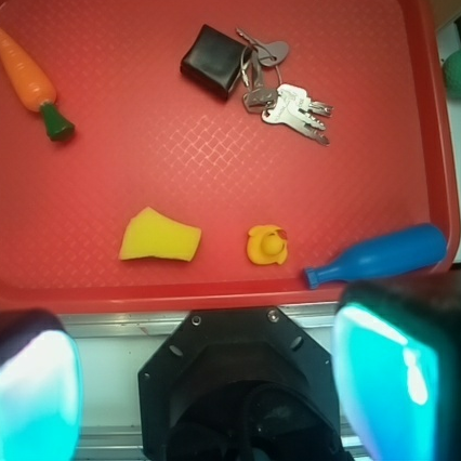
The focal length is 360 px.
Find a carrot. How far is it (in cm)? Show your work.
Pixel: (26, 70)
Edges: (15, 91), (43, 73)
Apparent span = sqrt((43 - 15)^2 + (91 - 73)^2) = 33 px
Real span ≈ 2.9 cm
Distance from the camera = focal length * real span / apparent span = 360 * 2.9 / 33 = 31.6 cm
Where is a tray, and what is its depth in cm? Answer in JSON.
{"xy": [152, 173], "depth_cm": 30.5}
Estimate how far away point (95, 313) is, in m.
0.283
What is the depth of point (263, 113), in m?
0.310
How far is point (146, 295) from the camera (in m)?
0.285
